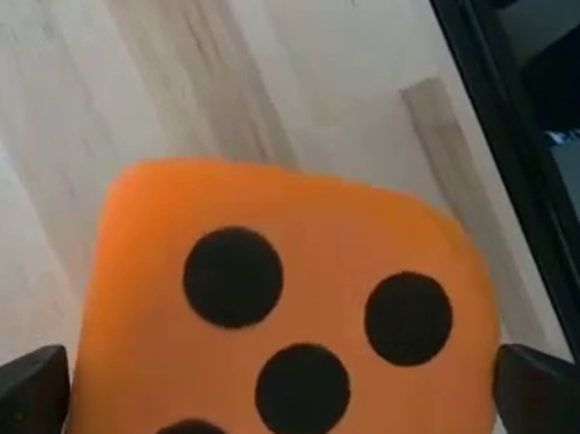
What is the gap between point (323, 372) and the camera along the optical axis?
0.326ft

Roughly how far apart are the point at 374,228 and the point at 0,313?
115mm

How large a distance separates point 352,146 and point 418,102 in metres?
0.027

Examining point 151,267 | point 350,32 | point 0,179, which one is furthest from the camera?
point 350,32

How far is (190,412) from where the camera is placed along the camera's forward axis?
95mm

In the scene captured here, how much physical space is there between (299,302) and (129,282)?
0.092ft

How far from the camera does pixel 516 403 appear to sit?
0.334 feet

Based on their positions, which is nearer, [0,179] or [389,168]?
[0,179]

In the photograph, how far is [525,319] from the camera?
0.207 metres

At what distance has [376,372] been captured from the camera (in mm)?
102

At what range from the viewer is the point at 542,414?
9.4 cm

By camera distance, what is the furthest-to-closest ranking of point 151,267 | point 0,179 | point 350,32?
point 350,32
point 0,179
point 151,267

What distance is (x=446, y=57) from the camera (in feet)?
0.669

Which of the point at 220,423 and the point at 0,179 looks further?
the point at 0,179

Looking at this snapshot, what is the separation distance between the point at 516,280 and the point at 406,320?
11.8 centimetres

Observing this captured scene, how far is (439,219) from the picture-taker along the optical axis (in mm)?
109

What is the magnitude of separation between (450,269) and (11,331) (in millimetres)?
122

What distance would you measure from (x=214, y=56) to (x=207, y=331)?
0.360ft

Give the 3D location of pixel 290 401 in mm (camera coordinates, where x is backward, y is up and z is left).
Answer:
(-98, -31, 0)

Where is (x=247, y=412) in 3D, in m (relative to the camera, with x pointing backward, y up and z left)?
(-0.097, -0.033, 0.007)

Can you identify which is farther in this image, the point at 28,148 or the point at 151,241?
the point at 28,148

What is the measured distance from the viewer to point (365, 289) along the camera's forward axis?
0.102 m

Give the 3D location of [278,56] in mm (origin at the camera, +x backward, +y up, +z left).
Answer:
(-188, 49, 4)
